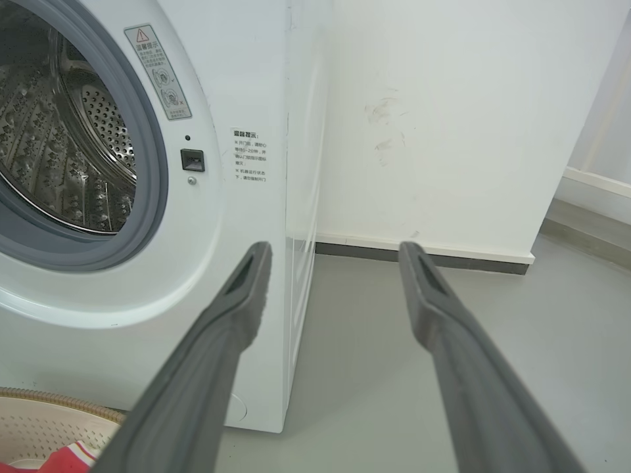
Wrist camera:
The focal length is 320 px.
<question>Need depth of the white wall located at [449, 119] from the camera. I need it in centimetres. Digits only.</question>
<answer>82.7</answer>
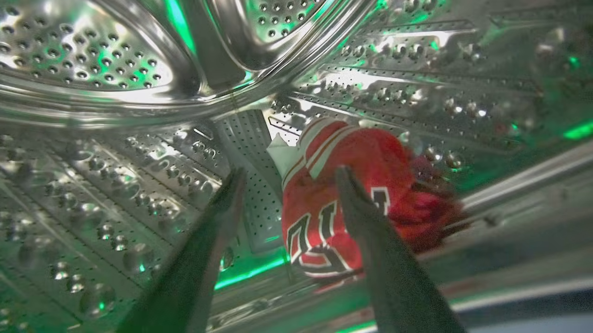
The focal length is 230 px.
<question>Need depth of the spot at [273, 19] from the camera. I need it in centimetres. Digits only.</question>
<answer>28.5</answer>
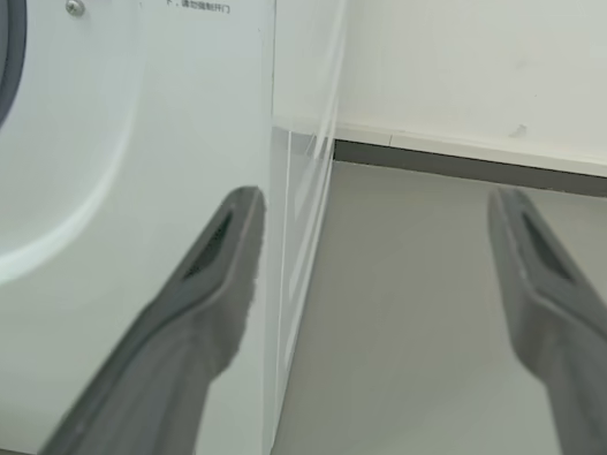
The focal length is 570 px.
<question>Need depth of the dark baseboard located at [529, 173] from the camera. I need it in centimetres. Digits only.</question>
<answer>94.9</answer>
